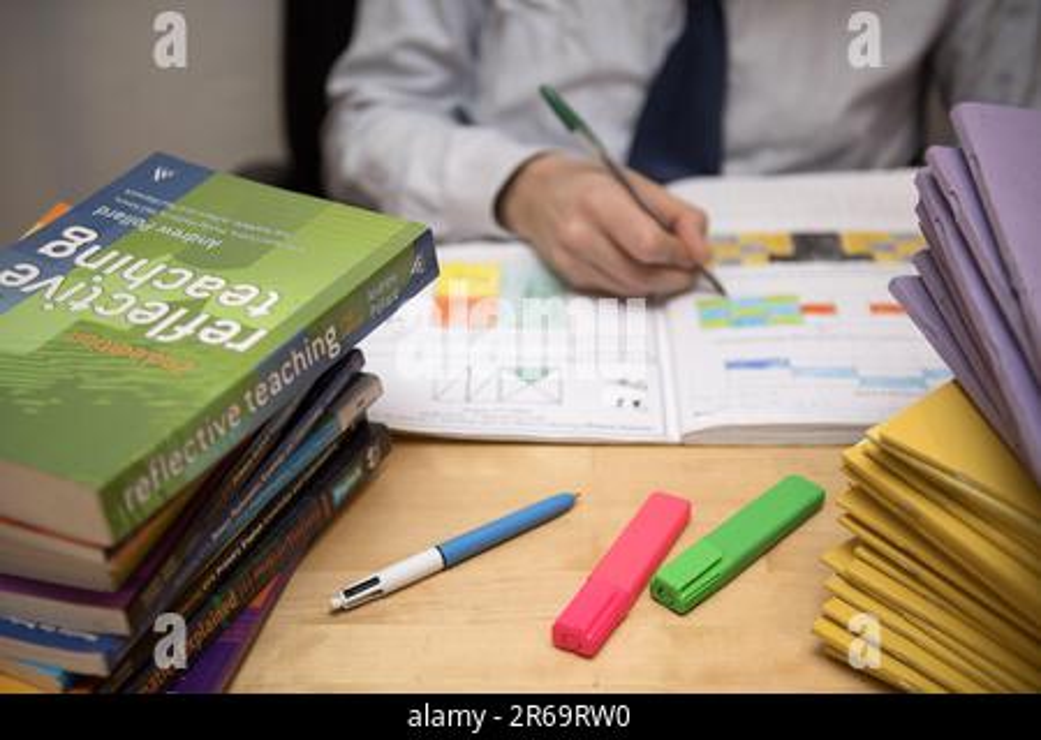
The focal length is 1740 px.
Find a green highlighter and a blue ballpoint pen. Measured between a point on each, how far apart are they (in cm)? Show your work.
Green highlighter: pixel (734, 544), depth ≈ 88.5 cm
Blue ballpoint pen: pixel (452, 551), depth ≈ 89.0 cm
Difference across the image ≈ 14.4 cm
Depth difference = 89.0 − 88.5 = 0.5 cm
Straight-line distance = √(difference across the image² + depth difference²) = √(14.4² + 0.5²) = 14.4 cm
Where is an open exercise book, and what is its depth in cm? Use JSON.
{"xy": [688, 343], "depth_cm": 104.1}
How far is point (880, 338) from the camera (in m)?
1.026
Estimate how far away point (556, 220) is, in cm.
112.2
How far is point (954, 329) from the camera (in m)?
0.860
